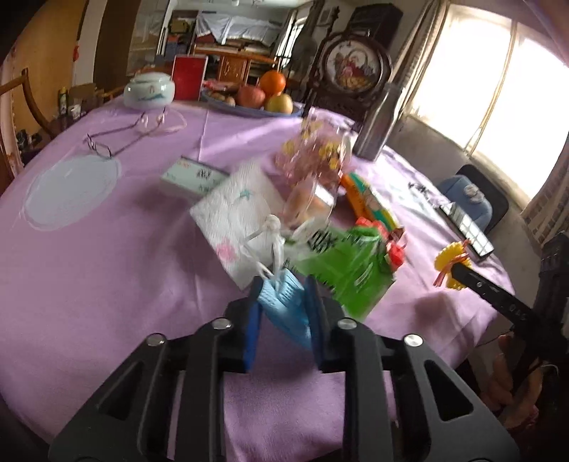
Where along the depth axis is the folded blue face mask at (284, 305), counting from the camera, in inches?
4 inches.

Where along the depth axis is the green carton at (345, 269), counting from the camera, in inches?
5 inches.

Where along the depth axis is the white napkin at (234, 213), counting from the camera, in inches?
7 inches.

Where along the depth axis is the spot at (151, 201), counting from the camera, in inches?
8 inches.

Where along the depth axis is the spot at (298, 53), counting from the camera, in inches?
97 inches.

